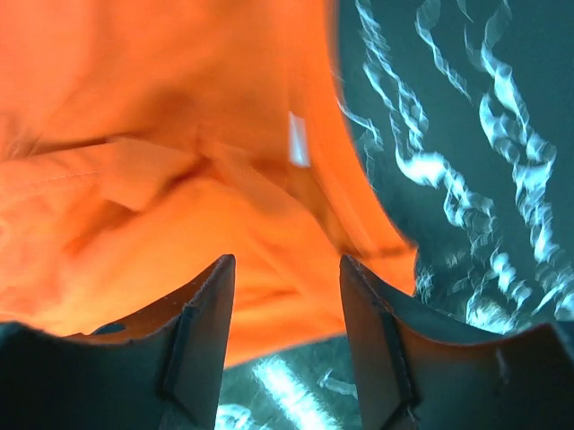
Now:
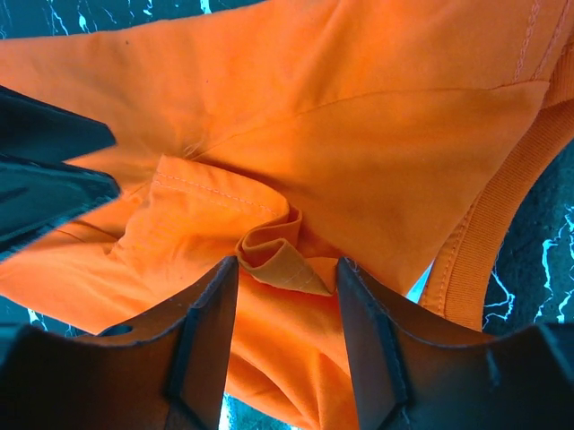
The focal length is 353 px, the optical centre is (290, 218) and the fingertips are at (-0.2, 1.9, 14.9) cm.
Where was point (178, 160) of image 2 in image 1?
[10, 165]
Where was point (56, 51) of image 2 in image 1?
out of view
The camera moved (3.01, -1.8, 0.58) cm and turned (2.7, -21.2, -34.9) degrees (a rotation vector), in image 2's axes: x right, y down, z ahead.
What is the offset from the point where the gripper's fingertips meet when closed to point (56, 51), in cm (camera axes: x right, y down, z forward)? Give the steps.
In image 1: out of view, so can't triangulate
Depth by eye: about 22.0 cm
Right of the camera: about -14.9 cm
Down from the camera: about -10.6 cm
Offset = (right, down, depth) - fingertips = (-14.9, -10.6, 22.0) - (-0.2, 1.9, 14.9) = (-14.7, -12.5, 7.1) cm
Between the fingers? no
